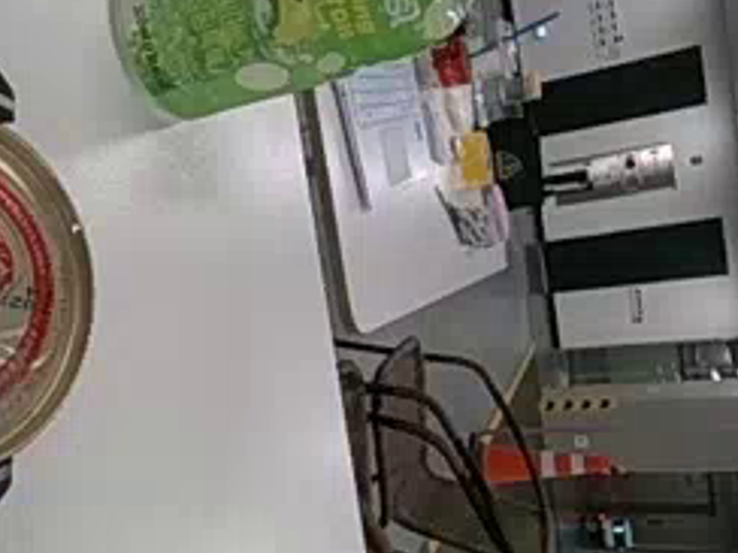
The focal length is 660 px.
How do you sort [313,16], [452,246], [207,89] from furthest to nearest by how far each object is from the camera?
1. [452,246]
2. [207,89]
3. [313,16]

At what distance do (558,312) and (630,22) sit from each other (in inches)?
126.55

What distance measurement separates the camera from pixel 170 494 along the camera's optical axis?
232 millimetres

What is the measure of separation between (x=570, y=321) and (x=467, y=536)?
611.1cm

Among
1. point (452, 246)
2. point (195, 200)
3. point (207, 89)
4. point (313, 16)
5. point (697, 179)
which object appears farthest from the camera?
point (697, 179)

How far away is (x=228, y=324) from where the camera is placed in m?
0.284

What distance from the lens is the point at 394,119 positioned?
935 millimetres

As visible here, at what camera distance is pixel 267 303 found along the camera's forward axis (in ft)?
1.055

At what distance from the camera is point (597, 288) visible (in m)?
7.317

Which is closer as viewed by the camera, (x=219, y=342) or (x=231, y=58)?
(x=231, y=58)

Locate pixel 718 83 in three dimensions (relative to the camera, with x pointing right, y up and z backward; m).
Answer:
(3.512, 1.966, -7.083)

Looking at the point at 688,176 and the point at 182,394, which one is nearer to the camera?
the point at 182,394

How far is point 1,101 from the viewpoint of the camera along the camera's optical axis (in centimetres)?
14.2

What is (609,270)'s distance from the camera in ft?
23.873

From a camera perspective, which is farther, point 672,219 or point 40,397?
point 672,219

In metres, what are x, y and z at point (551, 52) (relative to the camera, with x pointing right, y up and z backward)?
(2.041, 2.538, -7.724)

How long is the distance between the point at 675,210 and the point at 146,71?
25.023 ft

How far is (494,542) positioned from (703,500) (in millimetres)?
6290

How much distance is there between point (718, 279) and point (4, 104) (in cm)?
765.4

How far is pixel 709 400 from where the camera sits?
13.089 ft

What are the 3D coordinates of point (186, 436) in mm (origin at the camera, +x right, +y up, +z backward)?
(-70, -61, -244)

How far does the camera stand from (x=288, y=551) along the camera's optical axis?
0.307m

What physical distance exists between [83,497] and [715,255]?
761.0cm
